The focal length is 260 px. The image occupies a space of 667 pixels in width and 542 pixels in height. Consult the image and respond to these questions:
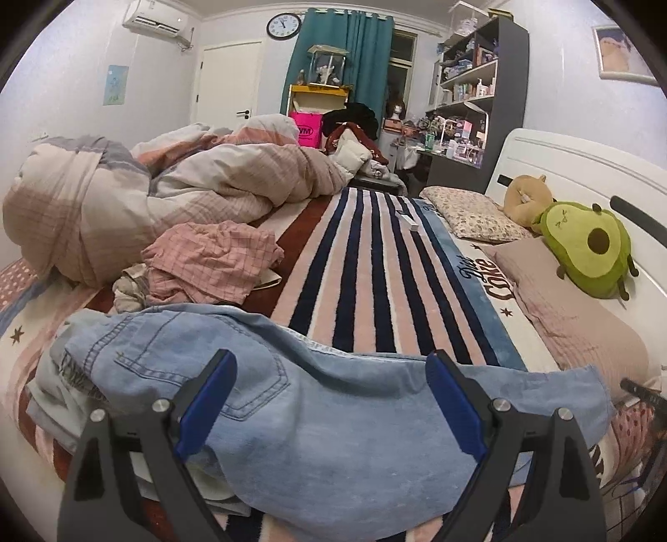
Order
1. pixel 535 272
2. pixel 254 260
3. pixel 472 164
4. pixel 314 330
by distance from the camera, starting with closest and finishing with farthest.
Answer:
pixel 314 330, pixel 254 260, pixel 535 272, pixel 472 164

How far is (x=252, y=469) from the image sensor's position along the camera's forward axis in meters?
0.17

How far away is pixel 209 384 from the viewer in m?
0.08

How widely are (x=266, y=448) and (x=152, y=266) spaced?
0.979ft

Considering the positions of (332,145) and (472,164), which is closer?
(472,164)

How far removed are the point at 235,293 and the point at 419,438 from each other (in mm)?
350

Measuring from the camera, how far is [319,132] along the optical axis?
2346mm

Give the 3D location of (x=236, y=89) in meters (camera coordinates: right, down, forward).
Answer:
(-1.158, -2.322, 2.321)

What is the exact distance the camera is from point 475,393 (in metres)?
0.07

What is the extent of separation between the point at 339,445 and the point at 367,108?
2.26 metres

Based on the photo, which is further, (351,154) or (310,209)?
(351,154)

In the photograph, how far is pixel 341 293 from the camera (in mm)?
492

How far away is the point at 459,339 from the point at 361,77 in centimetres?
291.1

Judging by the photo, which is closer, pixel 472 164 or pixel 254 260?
pixel 254 260

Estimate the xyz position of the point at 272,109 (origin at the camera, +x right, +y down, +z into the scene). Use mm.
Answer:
(-686, -2014, 2476)

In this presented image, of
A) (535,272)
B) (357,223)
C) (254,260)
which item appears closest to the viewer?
(254,260)

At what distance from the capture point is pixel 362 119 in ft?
5.93

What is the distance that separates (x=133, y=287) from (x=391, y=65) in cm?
331.9

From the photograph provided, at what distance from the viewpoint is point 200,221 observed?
0.49m

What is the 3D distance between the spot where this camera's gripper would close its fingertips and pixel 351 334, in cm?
27.4

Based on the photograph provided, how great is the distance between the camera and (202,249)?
38.4 cm

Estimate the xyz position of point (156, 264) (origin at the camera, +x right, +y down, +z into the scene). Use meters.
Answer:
(-0.259, -0.023, 0.315)

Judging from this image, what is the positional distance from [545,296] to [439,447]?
20.00 inches

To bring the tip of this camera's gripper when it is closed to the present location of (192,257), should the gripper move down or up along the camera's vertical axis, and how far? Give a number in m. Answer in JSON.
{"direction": "up", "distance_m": 0.071}

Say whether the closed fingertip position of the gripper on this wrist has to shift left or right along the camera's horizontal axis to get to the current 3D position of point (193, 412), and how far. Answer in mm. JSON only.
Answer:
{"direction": "left", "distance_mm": 45}

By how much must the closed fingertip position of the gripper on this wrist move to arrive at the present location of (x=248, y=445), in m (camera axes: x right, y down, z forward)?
(-0.076, 0.118, 0.059)

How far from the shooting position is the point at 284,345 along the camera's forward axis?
0.28 m
